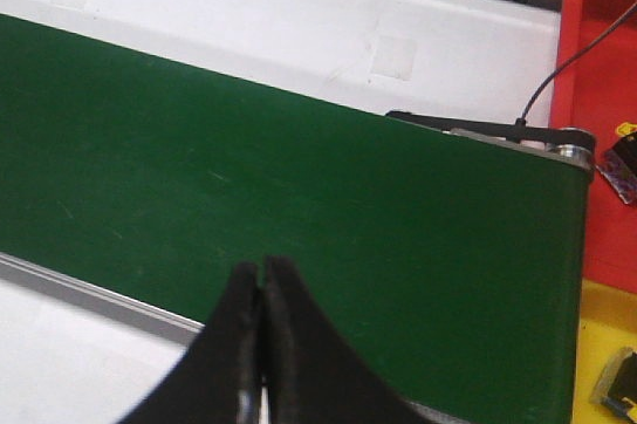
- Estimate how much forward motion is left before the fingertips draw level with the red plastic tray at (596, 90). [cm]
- approx. 31.9 cm
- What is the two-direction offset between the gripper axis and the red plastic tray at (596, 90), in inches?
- right: 9.6 in; down: 1.6 in
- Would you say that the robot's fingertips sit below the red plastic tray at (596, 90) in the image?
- yes
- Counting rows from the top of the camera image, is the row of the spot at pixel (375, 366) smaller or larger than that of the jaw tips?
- larger
